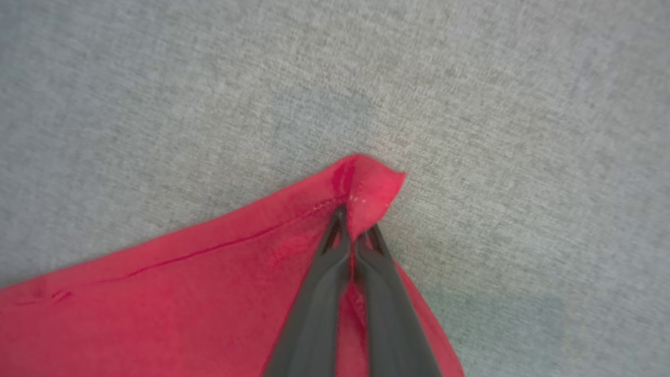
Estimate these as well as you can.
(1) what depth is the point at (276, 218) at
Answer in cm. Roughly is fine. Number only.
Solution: 9
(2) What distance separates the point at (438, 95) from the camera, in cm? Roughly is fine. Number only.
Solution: 9
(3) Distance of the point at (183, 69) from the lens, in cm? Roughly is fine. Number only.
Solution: 9
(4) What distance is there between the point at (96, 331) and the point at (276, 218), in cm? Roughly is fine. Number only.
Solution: 8
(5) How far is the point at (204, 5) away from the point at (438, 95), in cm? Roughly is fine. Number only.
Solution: 8
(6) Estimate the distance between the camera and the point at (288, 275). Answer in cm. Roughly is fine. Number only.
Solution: 10
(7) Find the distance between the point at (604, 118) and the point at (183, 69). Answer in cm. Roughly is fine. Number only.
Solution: 15
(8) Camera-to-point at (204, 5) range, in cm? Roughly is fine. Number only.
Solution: 9
